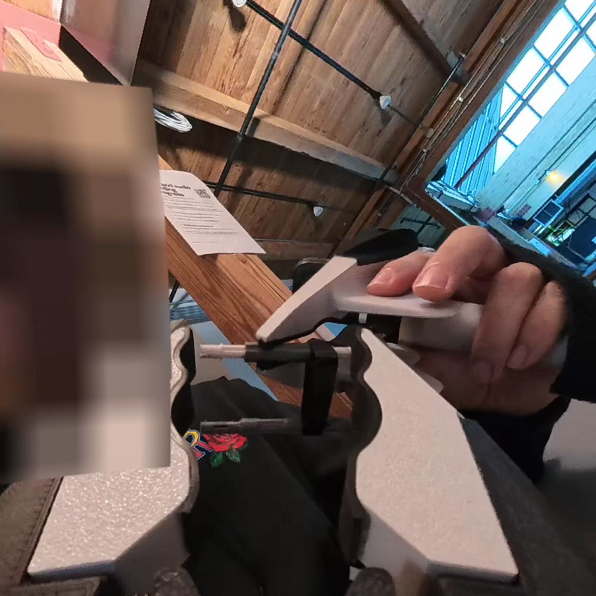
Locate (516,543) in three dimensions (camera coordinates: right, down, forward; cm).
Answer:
(3.6, 4.1, 6.1)

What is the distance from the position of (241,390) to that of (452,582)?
398 mm

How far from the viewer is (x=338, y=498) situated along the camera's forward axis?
0.380 metres

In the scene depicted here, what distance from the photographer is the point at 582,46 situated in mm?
5660

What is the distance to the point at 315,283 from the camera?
0.166 m

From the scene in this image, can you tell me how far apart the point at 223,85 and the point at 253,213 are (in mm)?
1342

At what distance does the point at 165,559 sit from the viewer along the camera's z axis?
0.061 metres

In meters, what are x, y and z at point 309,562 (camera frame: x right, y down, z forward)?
(0.008, 0.204, 0.269)

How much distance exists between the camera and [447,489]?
0.070 meters

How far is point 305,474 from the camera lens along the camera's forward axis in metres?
0.398

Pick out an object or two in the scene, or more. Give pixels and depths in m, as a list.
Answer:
- black connector (317,385): 0.141 m

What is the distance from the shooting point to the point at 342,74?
3973 millimetres

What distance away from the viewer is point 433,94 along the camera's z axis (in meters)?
4.985

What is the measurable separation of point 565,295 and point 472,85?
536.0 cm
